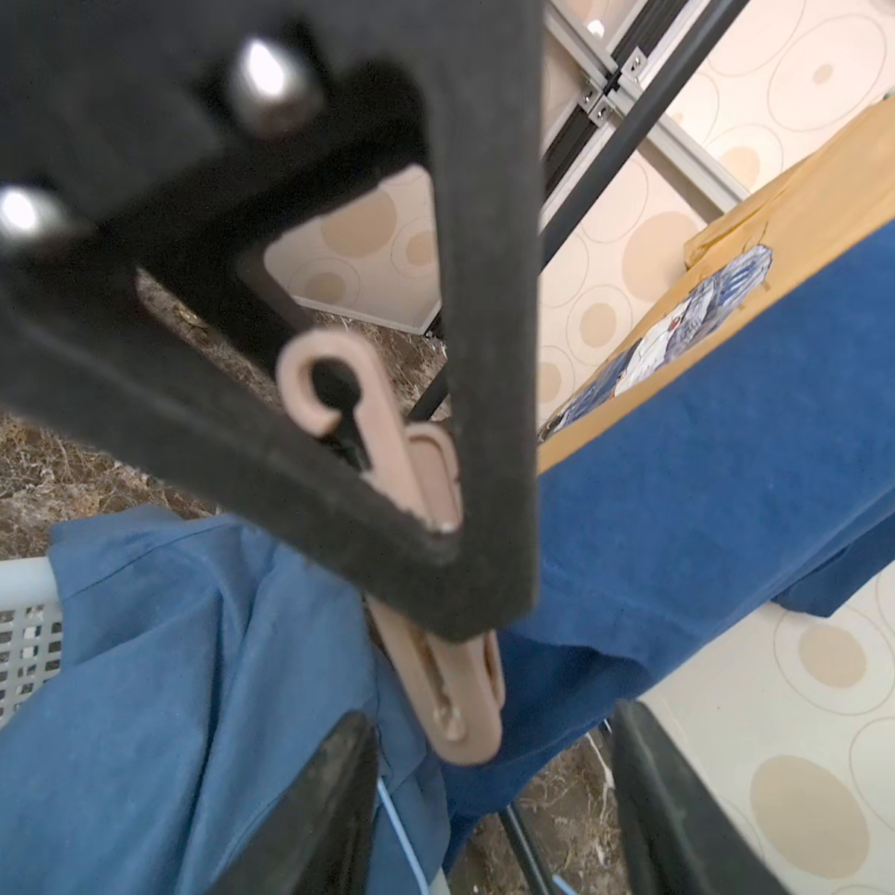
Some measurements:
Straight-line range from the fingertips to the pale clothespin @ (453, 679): 2.3 centimeters.
